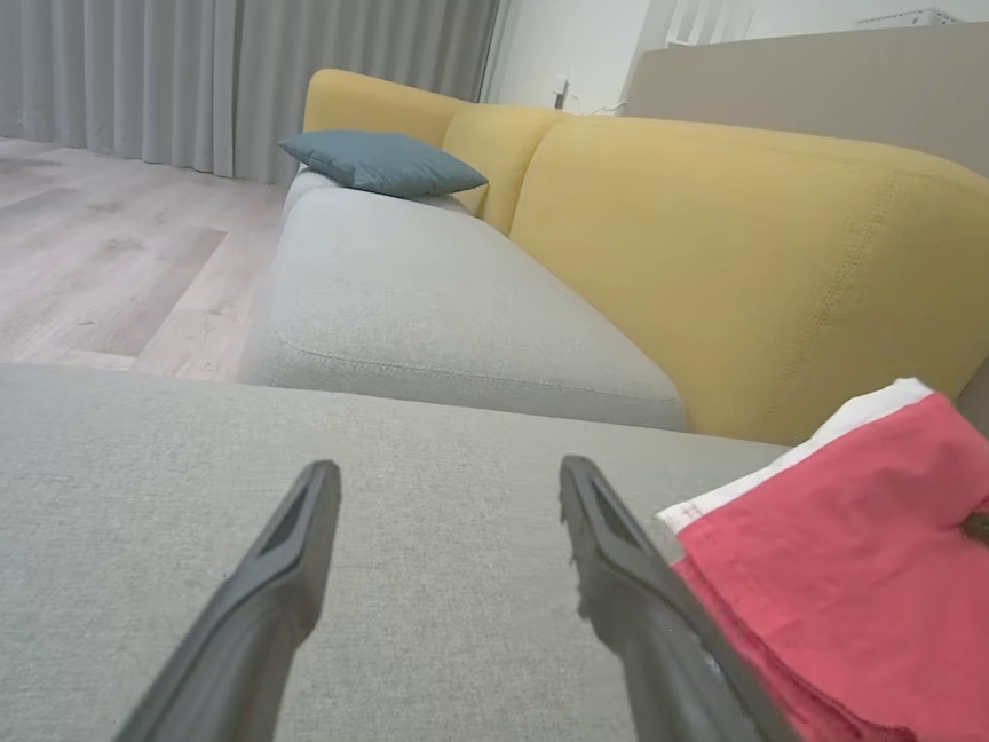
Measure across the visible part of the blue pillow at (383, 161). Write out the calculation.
Real size ~ 65.3 cm
Edge pixels: (281, 141), (486, 183)
Size in pixels = sqrt((486 - 281)**2 + (183 - 141)**2) = 209 px
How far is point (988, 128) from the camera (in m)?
0.715
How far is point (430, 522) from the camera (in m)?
0.309
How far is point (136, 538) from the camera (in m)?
0.259
